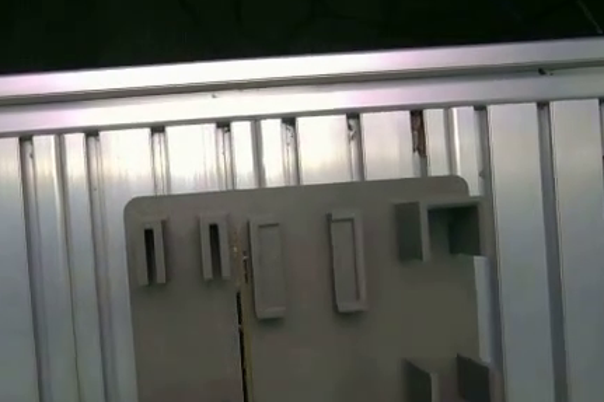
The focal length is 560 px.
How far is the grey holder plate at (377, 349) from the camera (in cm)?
33.6
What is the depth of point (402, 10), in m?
1.145
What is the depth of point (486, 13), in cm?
115.4
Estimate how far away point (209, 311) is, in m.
0.328
